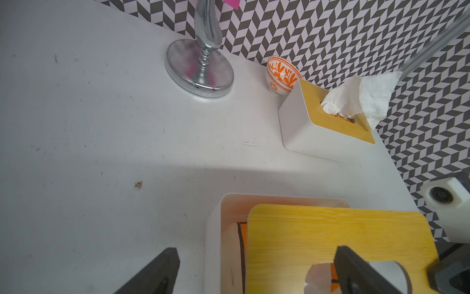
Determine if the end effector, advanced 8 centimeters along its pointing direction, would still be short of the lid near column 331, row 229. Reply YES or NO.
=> NO
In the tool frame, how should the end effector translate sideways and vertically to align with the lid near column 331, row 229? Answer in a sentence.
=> Aligning the claw with the lid near column 331, row 229 in the tool frame takes 7.9 centimeters right and 4.2 centimeters down.
